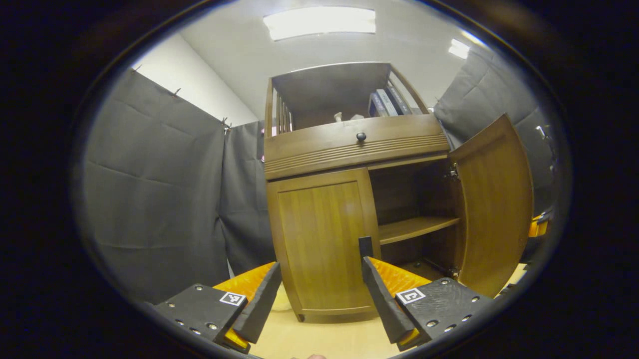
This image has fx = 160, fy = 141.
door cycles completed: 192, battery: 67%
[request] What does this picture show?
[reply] A wide-angle view of a wooden cabinet with one door open, with dark curtains around it and two gripper fingers in the foreground.
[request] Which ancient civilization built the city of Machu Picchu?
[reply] The Inca
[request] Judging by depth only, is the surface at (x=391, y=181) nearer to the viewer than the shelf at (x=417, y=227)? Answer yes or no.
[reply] no
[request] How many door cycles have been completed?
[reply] 192 cycles
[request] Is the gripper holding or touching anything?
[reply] The gripper's fingers are open and don't appear to be holding anything.
